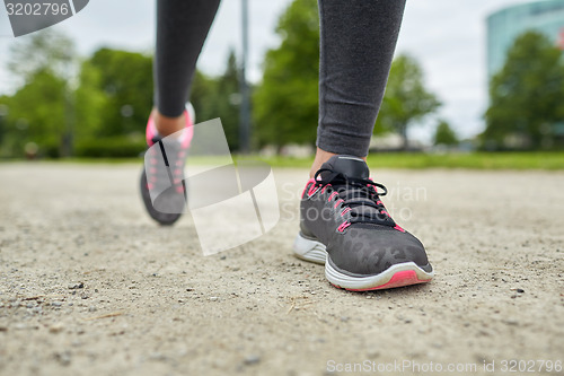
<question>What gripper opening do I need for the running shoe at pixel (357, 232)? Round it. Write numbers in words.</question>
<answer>Eleven centimetres.</answer>
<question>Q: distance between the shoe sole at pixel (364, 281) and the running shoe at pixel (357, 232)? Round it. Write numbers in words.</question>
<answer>Six centimetres.</answer>
